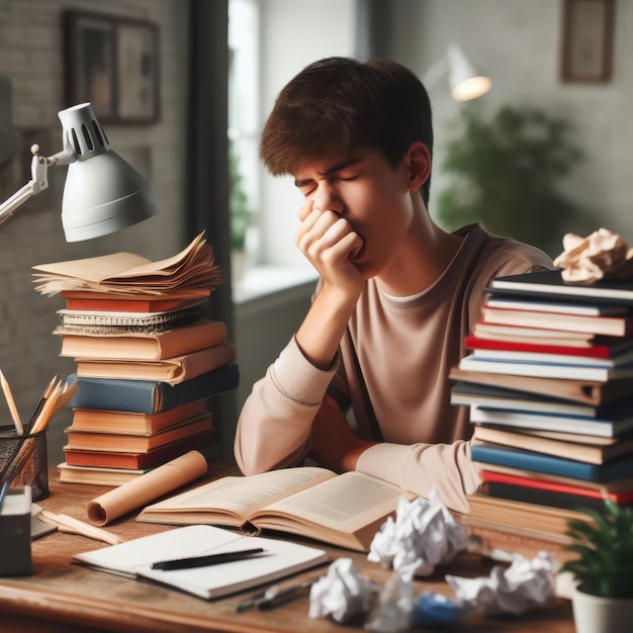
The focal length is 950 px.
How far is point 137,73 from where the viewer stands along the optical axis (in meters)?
3.46

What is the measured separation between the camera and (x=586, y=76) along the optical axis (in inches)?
178

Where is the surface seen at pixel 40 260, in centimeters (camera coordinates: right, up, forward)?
(-85, 17, 294)

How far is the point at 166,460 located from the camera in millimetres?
1589

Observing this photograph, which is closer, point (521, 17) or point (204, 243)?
point (204, 243)

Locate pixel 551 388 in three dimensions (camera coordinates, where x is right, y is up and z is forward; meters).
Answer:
(0.26, -0.08, 1.07)

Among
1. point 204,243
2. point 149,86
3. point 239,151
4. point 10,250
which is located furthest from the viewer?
point 239,151

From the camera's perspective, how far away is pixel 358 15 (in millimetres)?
4730

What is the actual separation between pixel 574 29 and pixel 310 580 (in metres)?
4.03

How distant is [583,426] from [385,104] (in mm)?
756

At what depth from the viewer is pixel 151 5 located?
354 centimetres

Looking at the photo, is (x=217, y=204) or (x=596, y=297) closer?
(x=596, y=297)

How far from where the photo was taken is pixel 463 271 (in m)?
1.68

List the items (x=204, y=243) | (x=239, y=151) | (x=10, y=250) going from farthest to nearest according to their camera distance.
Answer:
(x=239, y=151), (x=10, y=250), (x=204, y=243)

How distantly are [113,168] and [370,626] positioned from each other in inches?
29.7

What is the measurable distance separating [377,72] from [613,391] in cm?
79

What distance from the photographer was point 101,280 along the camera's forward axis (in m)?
1.55

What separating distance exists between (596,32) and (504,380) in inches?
150

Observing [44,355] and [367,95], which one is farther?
[44,355]

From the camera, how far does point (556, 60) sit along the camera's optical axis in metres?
4.61

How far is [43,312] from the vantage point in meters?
2.97

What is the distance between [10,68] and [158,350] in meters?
1.63

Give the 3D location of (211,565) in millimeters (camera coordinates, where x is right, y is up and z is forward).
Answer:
(-122, -291, 1110)
